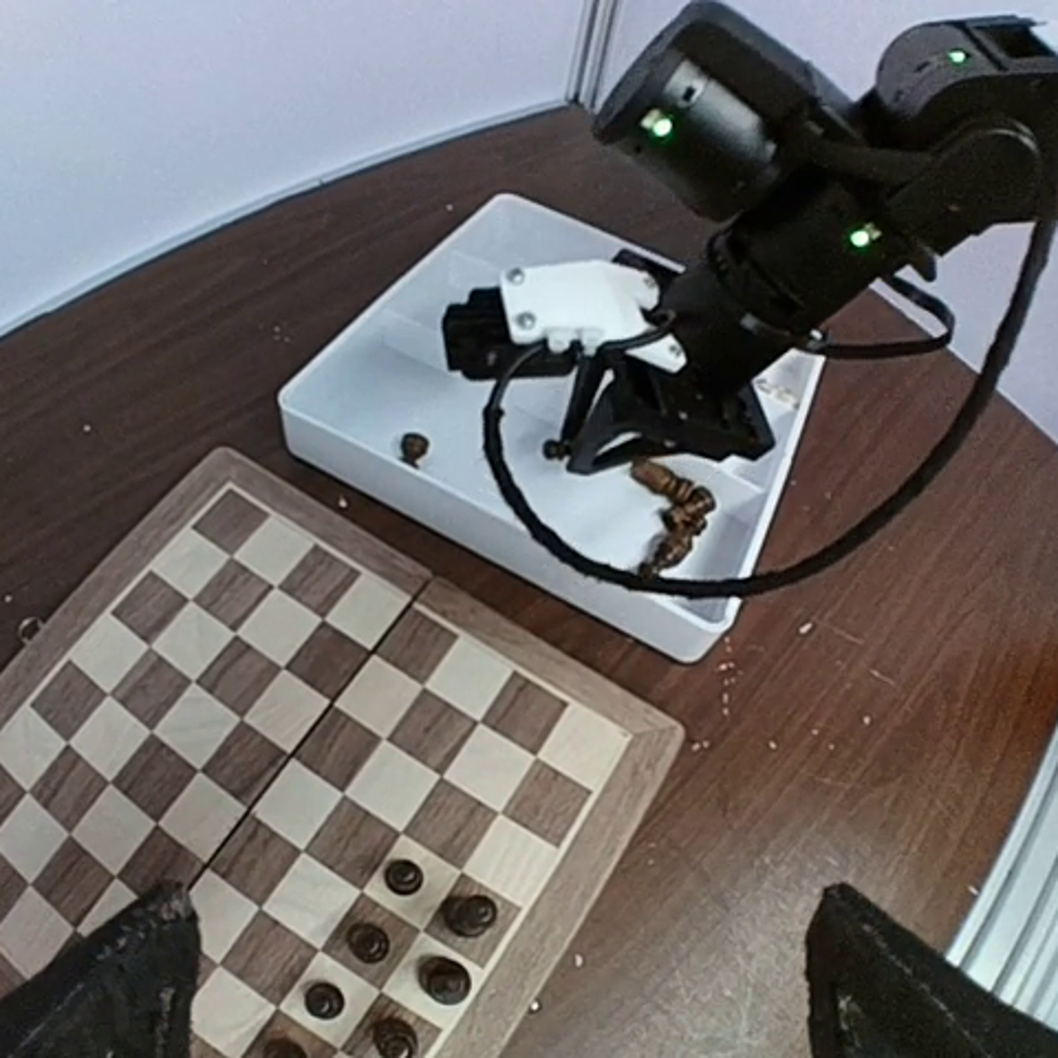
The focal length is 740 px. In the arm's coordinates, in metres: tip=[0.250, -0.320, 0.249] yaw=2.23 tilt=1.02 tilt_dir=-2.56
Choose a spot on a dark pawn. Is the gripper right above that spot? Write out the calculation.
Dark pawn: at (470, 915)
Going straight down, the gripper lands at: (441, 971)
Offset right in the image ≈ 0.011 m
Offset up in the image ≈ 0.024 m
Image right, in the arm's axes = (cos(yaw), sin(yaw)) = (cos(2.23), sin(2.23)) = (-0.612, 0.790)
Image up, in the arm's axes = (-sin(yaw), cos(yaw)) = (-0.790, -0.612)
Move = offset right * image right + offset up * image up = 0.011 * (-0.612, 0.790) + 0.024 * (-0.790, -0.612) = (-0.026, -0.006) m
New position = tip + move = (0.250, -0.320) + (-0.026, -0.006) = (0.224, -0.326) m
Length of the move = sqrt((-0.026)^2 + (-0.006)^2) = 0.027 m
Lined up (within 0.02 m)? 0.027 >= 0.02, so no
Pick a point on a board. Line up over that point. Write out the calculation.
Board: at (261, 715)
Going straight down, the gripper lands at: (441, 971)
Offset right in the image ≈ -0.085 m
Offset up in the image ≈ 0.106 m
Image right, in the arm's axes = (cos(yaw), sin(yaw)) = (cos(2.23), sin(2.23)) = (-0.612, 0.790)
Image up, in the arm's axes = (-sin(yaw), cos(yaw)) = (-0.790, -0.612)
Move = offset right * image right + offset up * image up = -0.085 * (-0.612, 0.790) + 0.106 * (-0.790, -0.612) = (-0.032, -0.132) m
New position = tip + move = (0.250, -0.320) + (-0.032, -0.132) = (0.218, -0.452) m
Length of the move = sqrt((-0.032)^2 + (-0.132)^2) = 0.136 m
Lined up already (within 0.02 m)? 0.136 >= 0.02, so no
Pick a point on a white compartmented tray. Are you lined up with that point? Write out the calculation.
White compartmented tray: at (378, 384)
Going straight down, the gripper lands at: (441, 971)
Offset right in the image ≈ -0.055 m
Offset up in the image ≈ 0.331 m
Image right, in the arm's axes = (cos(yaw), sin(yaw)) = (cos(2.23), sin(2.23)) = (-0.612, 0.790)
Image up, in the arm's axes = (-sin(yaw), cos(yaw)) = (-0.790, -0.612)
Move = offset right * image right + offset up * image up = -0.055 * (-0.612, 0.790) + 0.331 * (-0.790, -0.612) = (-0.228, -0.246) m
New position = tip + move = (0.250, -0.320) + (-0.228, -0.246) = (0.022, -0.566) m
Length of the move = sqrt((-0.228)^2 + (-0.246)^2) = 0.335 m
Lined up (within 0.02 m)? 0.335 >= 0.02, so no
